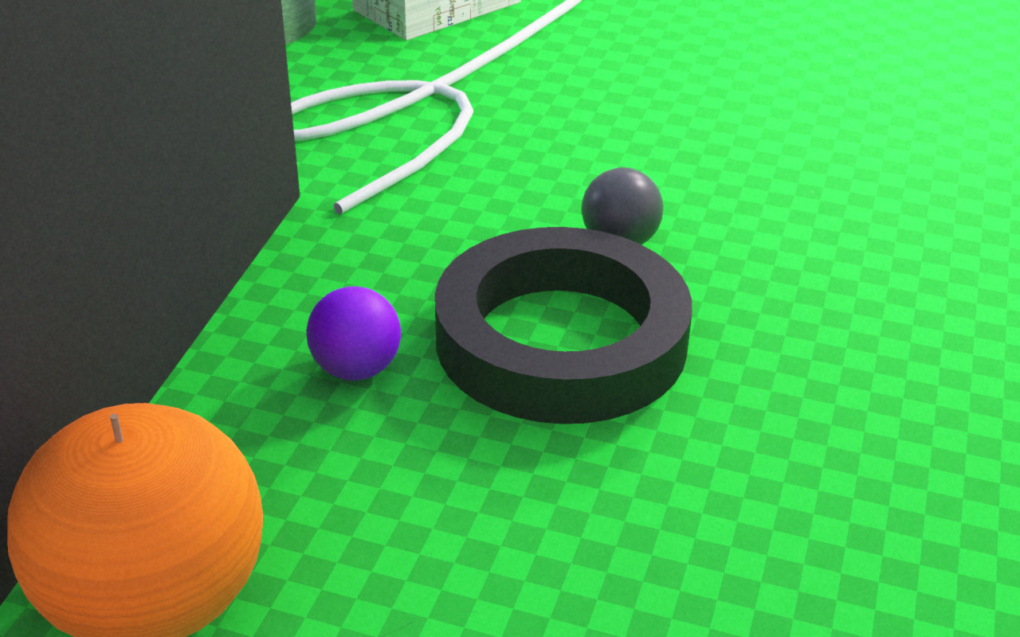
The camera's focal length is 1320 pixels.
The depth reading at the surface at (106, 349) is 0.508 meters.
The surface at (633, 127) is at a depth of 0.746 meters.
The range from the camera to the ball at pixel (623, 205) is 0.620 meters.
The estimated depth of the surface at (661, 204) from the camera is 0.633 meters.
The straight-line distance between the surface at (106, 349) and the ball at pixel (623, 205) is 0.246 meters.
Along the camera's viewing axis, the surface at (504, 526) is 0.498 meters out.
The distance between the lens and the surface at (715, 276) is 0.630 meters.
